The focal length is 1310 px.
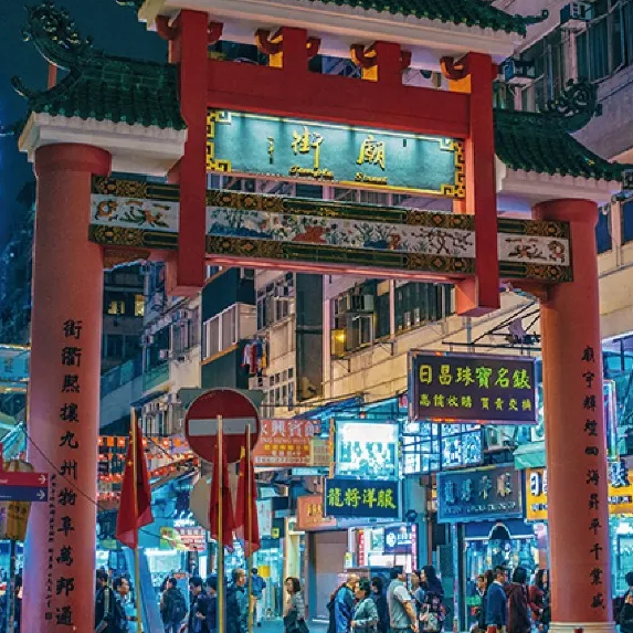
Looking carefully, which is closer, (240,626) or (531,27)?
(240,626)

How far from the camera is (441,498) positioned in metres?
31.6

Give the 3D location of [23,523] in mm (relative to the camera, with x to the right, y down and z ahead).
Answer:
(-3595, 2536, 16277)

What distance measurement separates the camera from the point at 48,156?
1656 centimetres

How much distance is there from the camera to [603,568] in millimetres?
17701

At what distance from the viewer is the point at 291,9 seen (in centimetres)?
1734

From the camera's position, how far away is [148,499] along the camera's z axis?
11.4 metres

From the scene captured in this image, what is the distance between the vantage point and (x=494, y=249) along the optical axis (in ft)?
58.1

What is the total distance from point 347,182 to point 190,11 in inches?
119

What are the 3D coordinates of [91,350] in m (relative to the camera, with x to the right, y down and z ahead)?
(-2.76, 0.42, 16.14)

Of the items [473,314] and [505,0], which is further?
[505,0]

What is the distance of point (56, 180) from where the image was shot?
16.4 m

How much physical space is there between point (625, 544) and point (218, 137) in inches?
487

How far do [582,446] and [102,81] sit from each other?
8.12m

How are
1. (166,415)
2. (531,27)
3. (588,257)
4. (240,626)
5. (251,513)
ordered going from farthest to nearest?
(166,415) > (531,27) > (240,626) > (588,257) > (251,513)

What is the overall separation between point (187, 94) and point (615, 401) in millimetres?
11251

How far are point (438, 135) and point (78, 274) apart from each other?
17.3ft

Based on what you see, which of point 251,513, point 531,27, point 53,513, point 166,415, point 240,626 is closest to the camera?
point 251,513

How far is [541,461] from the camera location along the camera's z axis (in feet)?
88.4

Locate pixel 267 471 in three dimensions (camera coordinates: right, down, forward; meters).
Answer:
(-1.44, 4.60, 39.12)

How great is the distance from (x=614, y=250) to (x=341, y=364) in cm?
1382

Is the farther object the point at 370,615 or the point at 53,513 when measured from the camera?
the point at 370,615

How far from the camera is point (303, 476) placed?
130 feet
